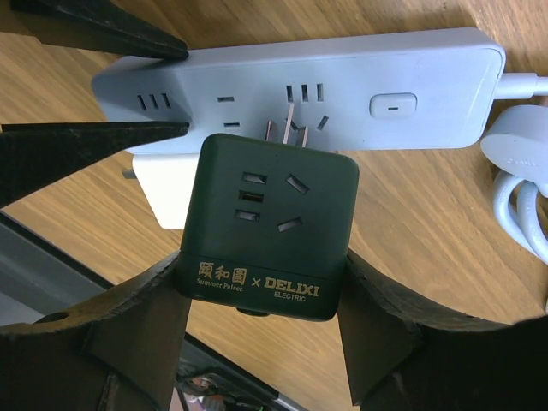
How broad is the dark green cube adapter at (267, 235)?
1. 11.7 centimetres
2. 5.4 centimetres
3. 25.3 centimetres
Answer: 2.
